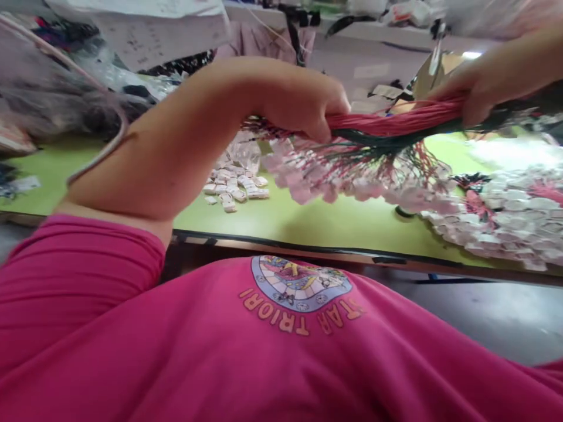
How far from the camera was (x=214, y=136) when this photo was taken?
0.165m

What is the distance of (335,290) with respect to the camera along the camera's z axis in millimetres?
188

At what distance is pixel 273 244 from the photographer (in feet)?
1.316

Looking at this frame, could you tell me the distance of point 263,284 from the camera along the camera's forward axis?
0.210 m

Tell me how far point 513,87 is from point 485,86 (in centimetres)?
2.2

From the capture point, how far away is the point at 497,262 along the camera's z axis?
1.564 ft

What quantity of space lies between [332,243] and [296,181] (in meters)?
0.233

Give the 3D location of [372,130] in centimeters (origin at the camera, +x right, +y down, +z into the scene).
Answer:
(10.7, -12.4, 21.6)

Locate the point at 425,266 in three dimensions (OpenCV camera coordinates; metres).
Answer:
(0.340, 0.173, 0.432)

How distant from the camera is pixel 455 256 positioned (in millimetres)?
438

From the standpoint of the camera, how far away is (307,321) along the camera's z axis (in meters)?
0.180

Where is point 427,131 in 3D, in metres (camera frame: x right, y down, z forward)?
(0.182, -0.131, 0.230)

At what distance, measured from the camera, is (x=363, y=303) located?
7.46 inches

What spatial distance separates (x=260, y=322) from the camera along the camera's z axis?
0.169 meters
